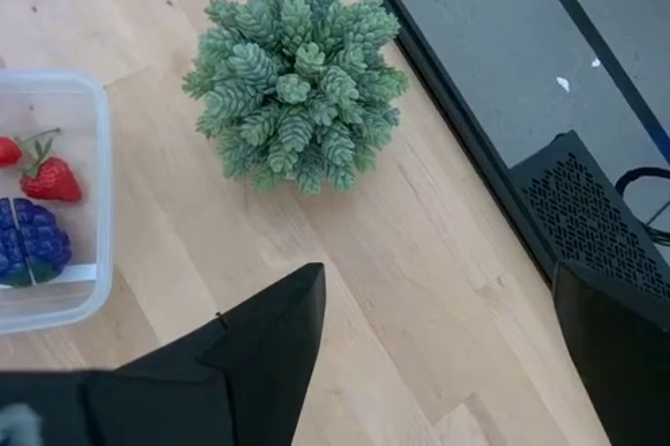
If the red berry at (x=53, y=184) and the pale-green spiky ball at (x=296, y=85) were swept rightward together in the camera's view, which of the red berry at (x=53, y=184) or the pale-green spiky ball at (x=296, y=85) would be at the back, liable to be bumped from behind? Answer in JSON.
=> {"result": "the red berry"}
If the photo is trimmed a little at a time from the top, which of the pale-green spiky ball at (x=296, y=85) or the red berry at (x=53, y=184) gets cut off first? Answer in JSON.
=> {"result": "the pale-green spiky ball"}
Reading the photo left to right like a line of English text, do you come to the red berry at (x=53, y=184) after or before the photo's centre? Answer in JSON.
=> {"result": "before"}
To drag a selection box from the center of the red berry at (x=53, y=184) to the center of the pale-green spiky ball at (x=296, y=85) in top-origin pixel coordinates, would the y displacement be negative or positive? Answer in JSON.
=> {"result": "negative"}
